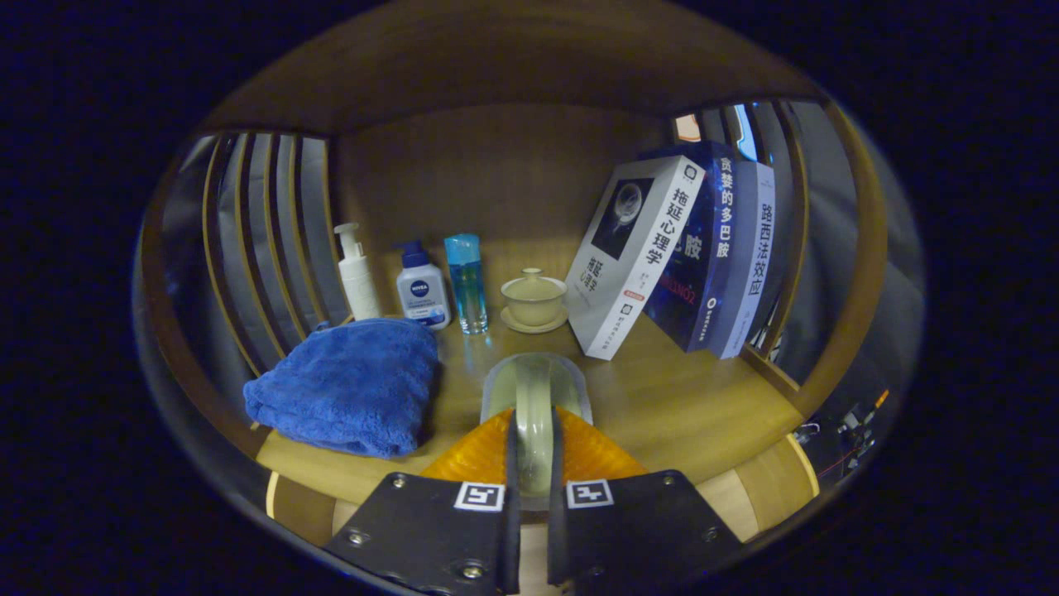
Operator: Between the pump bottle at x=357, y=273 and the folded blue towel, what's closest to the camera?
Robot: the folded blue towel
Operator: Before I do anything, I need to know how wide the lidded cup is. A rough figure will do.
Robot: 7 centimetres
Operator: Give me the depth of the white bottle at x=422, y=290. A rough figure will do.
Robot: 33 centimetres
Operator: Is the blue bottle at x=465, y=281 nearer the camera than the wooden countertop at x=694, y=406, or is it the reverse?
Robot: the wooden countertop
